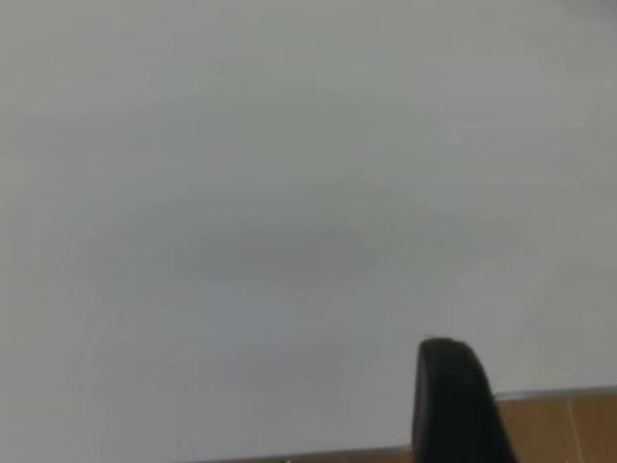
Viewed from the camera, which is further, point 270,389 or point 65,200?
point 65,200

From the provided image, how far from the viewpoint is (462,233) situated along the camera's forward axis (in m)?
0.494

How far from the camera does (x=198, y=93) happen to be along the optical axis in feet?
1.748

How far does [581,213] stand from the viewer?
0.500 metres

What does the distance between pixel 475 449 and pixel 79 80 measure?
1.608ft

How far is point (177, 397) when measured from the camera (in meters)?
0.454

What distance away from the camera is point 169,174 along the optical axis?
508mm

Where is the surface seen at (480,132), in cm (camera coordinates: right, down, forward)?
(11.0, -6.4, 52.3)

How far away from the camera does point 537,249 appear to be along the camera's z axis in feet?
1.608

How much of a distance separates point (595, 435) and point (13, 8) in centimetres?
122.3

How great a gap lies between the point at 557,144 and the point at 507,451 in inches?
17.82

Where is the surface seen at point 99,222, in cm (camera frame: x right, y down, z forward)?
(-12.8, -0.5, 49.5)

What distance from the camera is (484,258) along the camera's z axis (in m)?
0.487

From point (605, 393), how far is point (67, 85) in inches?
14.99

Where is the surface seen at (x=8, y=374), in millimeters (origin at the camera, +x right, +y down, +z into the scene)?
(-168, 80, 458)

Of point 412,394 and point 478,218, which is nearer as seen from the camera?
point 412,394

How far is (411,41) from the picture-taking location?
0.551 m

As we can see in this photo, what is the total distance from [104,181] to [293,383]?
0.173 meters

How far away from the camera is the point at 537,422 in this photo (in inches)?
56.55

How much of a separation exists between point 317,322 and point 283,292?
0.027 meters
